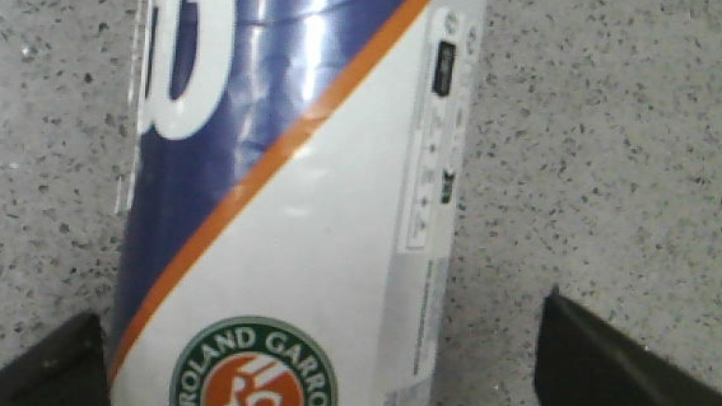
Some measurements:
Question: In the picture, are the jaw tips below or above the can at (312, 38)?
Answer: Below

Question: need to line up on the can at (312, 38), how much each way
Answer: Left by 0.3 cm, then up by 5.8 cm

